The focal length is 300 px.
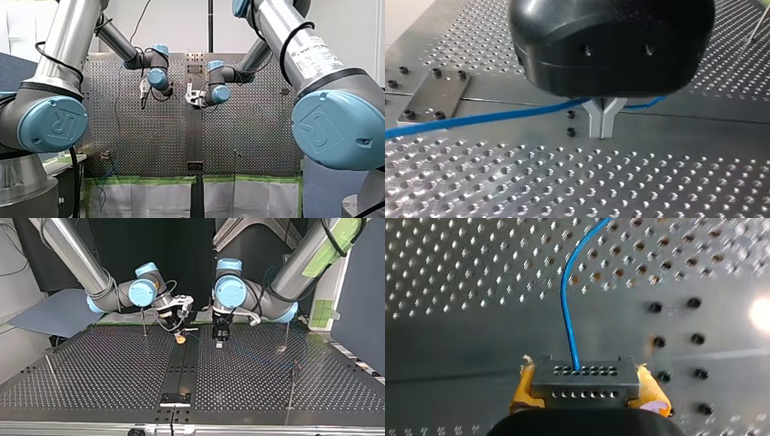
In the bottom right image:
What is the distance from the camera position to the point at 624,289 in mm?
261

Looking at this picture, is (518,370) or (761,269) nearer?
(761,269)

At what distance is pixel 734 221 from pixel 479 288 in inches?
8.94

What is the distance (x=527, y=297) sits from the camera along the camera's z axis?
11.01 inches

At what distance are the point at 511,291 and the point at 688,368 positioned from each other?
6.80 inches

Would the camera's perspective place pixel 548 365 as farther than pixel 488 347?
No

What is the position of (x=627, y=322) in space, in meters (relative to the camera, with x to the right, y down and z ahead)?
(0.044, -0.004, 0.261)

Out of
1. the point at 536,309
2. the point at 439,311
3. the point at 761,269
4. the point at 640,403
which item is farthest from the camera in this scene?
the point at 439,311

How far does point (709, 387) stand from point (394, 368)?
308mm

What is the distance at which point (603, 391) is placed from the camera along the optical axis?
0.11 m

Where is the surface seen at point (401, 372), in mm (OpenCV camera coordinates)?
(-182, 47, 314)

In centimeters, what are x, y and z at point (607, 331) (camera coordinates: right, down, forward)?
(2.7, 0.4, 26.6)

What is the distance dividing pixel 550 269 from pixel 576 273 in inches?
0.96

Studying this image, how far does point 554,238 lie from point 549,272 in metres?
0.03

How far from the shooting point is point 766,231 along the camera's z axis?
235 mm

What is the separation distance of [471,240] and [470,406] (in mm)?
161

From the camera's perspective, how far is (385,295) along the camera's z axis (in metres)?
0.31

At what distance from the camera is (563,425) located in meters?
0.08

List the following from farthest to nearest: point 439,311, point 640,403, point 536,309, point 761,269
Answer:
point 439,311
point 536,309
point 761,269
point 640,403

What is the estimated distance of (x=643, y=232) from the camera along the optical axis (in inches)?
10.04

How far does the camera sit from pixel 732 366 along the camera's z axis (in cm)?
24.5

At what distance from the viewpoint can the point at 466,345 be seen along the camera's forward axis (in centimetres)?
29.6

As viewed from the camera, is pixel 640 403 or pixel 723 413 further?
pixel 723 413
